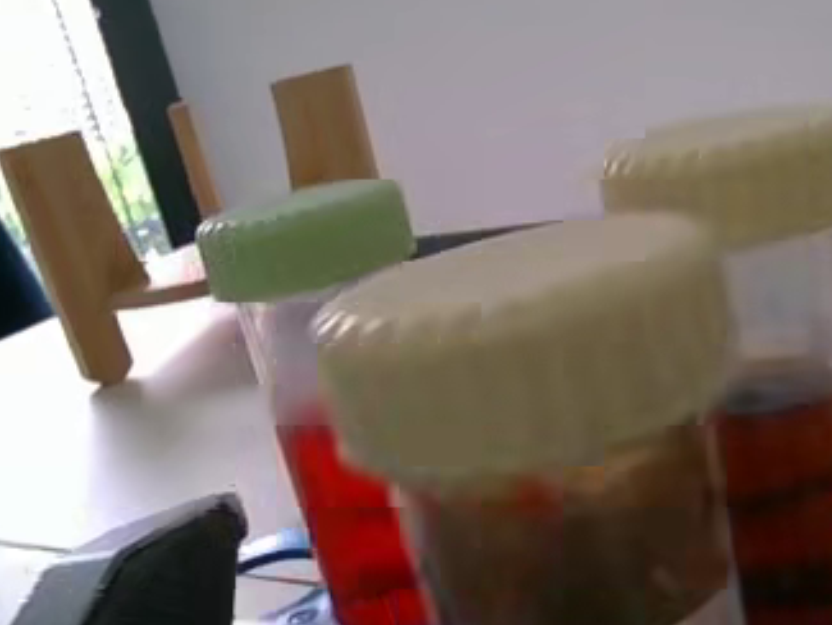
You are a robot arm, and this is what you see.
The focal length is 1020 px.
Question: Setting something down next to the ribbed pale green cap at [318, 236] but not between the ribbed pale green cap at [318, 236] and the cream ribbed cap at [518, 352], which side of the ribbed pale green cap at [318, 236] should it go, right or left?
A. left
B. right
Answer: A. left

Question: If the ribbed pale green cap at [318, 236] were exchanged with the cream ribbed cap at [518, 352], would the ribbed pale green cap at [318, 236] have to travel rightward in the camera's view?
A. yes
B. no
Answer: A. yes

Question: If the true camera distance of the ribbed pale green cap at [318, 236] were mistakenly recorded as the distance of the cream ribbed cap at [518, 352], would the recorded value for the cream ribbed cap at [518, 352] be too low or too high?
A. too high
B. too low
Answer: A. too high

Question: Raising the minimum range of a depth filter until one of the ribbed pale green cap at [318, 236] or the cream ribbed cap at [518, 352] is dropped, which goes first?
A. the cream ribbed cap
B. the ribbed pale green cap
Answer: A. the cream ribbed cap

